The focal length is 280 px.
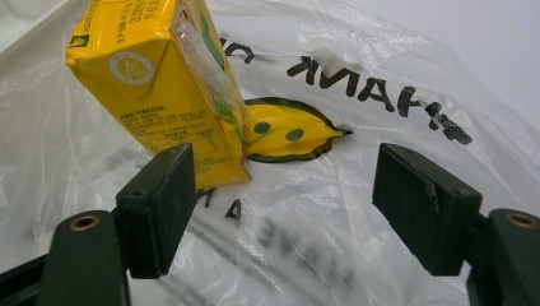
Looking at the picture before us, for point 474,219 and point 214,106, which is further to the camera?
point 214,106

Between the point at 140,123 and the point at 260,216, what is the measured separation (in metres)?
0.083

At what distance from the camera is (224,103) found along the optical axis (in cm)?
14.2

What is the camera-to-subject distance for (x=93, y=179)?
19.4 centimetres

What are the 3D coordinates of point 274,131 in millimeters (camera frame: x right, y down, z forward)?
(3, -14, 192)

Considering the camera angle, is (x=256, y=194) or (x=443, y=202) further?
(x=256, y=194)

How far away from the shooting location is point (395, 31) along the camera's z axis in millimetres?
148

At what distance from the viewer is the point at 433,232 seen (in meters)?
0.072

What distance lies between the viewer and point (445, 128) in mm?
147

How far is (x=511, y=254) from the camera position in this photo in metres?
0.055

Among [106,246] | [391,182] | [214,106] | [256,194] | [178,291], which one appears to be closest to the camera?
[106,246]

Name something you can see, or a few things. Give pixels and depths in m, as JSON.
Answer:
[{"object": "bag", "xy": [306, 249], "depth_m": 0.148}, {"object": "carton", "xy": [158, 83], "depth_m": 0.103}]

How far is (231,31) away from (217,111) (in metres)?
0.103

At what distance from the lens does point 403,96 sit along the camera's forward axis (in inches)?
6.06

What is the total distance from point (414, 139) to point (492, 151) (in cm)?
3.8

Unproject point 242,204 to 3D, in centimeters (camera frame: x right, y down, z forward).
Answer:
(-1.6, 3.2, 16.9)

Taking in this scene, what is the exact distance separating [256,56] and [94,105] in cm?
12.2

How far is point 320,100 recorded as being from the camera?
0.193 meters
